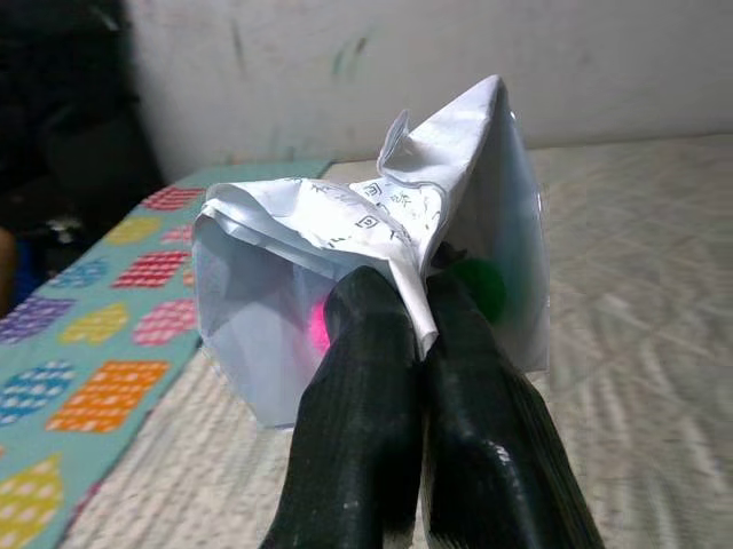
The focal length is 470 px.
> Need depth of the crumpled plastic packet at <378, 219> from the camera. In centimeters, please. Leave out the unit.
10.5
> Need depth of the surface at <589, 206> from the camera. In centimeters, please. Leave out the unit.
91.2
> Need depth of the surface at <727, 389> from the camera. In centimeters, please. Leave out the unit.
52.7
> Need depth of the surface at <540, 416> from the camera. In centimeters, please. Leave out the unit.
6.5
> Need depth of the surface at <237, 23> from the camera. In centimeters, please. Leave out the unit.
123.6
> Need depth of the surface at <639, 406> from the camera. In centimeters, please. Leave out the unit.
52.6
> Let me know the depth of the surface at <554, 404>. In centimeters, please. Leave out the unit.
54.6
